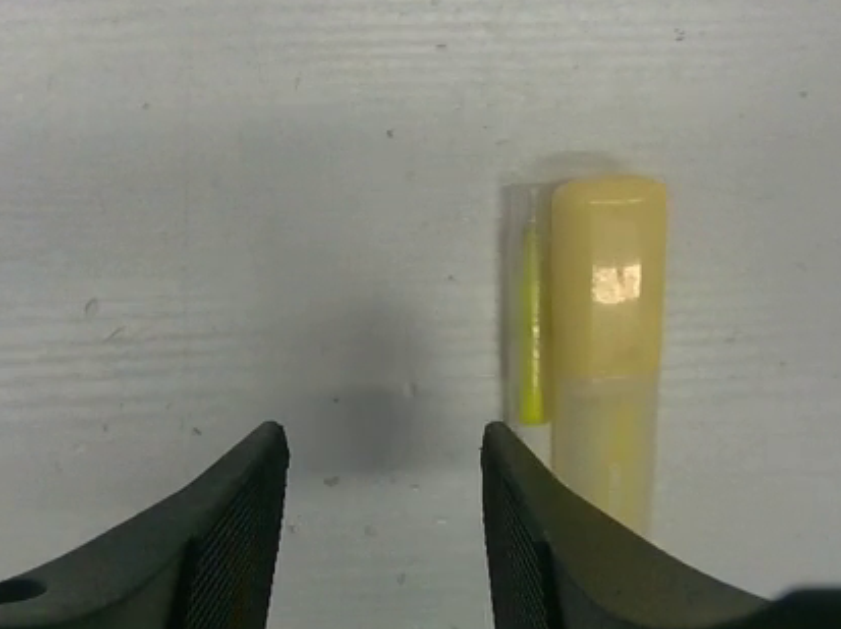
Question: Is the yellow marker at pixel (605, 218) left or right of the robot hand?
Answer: Right.

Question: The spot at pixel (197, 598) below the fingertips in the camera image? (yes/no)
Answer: Yes.

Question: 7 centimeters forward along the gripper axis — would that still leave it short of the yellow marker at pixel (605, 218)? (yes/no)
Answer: No.

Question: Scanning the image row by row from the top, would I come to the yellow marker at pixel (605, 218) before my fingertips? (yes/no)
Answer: Yes.

